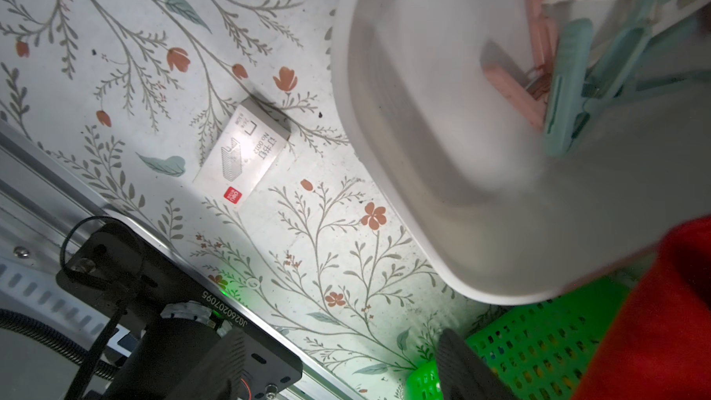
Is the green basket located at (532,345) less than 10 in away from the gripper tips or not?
yes
